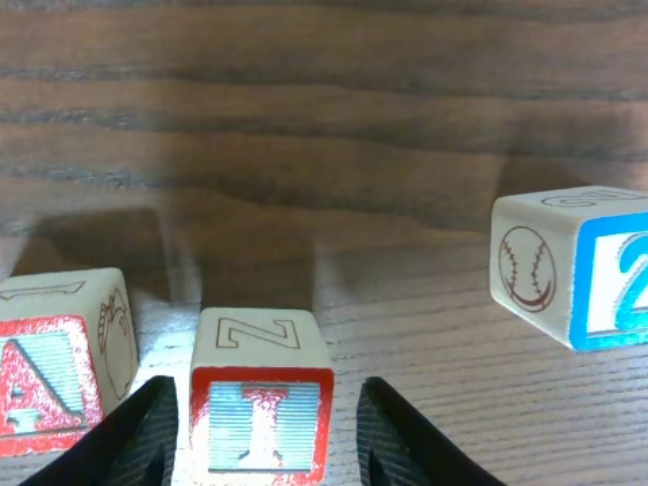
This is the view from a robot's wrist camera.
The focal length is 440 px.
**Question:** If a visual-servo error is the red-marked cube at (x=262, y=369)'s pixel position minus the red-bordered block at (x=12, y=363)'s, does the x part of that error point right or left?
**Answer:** right

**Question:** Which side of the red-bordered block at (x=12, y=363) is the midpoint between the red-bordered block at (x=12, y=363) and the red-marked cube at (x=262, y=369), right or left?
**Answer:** right

